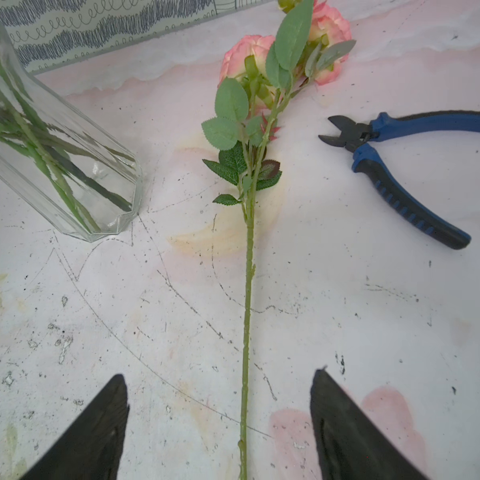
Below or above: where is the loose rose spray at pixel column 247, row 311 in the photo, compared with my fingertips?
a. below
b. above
b
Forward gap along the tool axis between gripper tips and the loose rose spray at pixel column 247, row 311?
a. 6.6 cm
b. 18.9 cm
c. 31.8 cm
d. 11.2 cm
d
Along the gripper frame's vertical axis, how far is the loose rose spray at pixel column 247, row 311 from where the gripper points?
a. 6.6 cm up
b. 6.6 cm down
b
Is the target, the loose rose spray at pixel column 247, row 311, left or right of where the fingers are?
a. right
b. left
a
